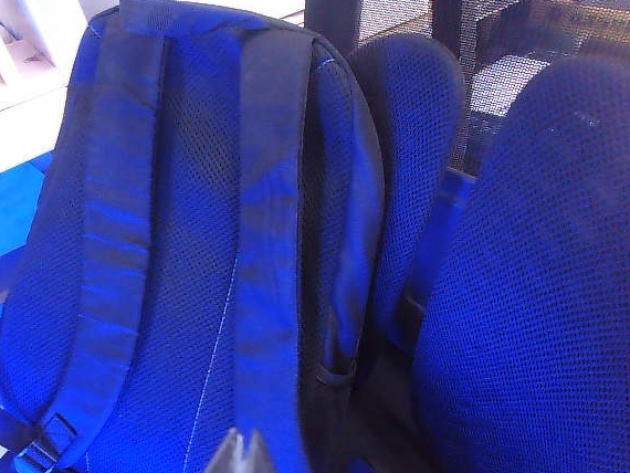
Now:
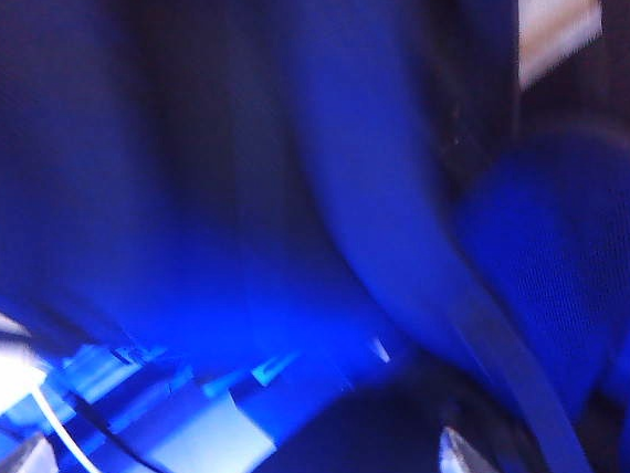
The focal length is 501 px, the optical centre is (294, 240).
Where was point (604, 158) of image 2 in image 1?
[410, 61]
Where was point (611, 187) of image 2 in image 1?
[414, 89]
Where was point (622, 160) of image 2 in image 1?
[425, 61]
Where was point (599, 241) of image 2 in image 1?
[401, 147]
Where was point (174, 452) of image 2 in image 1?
out of view
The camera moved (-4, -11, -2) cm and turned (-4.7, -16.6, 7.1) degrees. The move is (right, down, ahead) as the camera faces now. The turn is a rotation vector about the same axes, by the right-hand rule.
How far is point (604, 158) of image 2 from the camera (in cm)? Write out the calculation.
Same point in image 1: (410, 61)
Lens distortion: small
Without the rotation = (410, 61) rotated by (4.7, 16.6, -7.1) degrees = (556, -36)
Parallax in y = -36 − 158 = -194 px
Pixels from centre = -36 − 240 = -276 px
Depth = (focal length × move down − pixels from centre × move ahead) / parallax = (501 × (-11) − (-276) × (-2)) / (-194) = (-5511 − 552) / (-194) = -6063 / (-194) = 31.3 cm
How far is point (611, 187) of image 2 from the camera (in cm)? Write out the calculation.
Same point in image 1: (414, 89)
Lens distortion: small
Without the rotation = (414, 89) rotated by (4.7, 16.6, -7.1) degrees = (564, -4)
Parallax in y = -4 − 187 = -191 px
Pixels from centre = -4 − 240 = -244 px
Depth = (focal length × move down − pixels from centre × move ahead) / parallax = (501 × (-11) − (-244) × (-2)) / (-191) = (-5511 − 488) / (-191) = -5999 / (-191) = 31.4 cm
